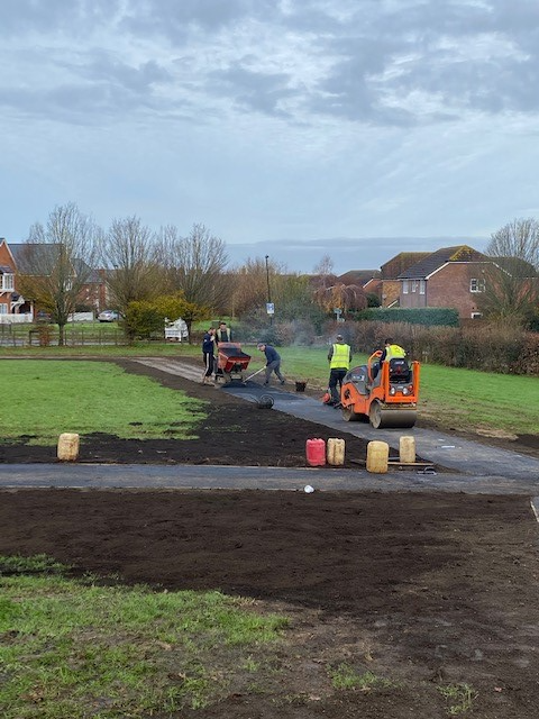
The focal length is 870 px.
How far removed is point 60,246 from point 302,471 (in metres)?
48.9

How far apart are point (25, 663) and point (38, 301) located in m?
55.9

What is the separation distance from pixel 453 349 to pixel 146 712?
137ft

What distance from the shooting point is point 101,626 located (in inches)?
280

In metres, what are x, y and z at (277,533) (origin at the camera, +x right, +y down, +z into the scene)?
(0.10, 2.09, 10.55)

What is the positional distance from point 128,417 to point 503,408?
39.0ft

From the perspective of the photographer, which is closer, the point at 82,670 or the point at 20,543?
the point at 82,670

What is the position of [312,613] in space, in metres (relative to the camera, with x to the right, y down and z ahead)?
(0.38, 2.23, 7.66)

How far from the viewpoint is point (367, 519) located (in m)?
11.6

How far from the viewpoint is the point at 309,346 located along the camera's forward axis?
5744cm

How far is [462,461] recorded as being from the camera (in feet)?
56.3

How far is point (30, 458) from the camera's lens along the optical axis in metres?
16.0

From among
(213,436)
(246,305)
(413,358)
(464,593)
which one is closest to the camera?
(464,593)

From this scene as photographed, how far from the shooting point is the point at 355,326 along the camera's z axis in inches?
2138

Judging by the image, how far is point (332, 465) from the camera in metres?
16.1

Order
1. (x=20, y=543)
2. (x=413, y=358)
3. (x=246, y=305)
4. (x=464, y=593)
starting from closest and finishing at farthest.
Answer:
(x=464, y=593), (x=20, y=543), (x=413, y=358), (x=246, y=305)

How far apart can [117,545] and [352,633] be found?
3.61 meters

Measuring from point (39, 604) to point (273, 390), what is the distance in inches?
898

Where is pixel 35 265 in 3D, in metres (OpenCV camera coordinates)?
(-16.62, -6.66, 62.09)

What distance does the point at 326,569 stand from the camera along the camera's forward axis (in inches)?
357

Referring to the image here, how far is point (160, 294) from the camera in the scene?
6306 centimetres

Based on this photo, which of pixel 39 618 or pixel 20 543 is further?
pixel 20 543

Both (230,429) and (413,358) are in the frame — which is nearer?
(230,429)
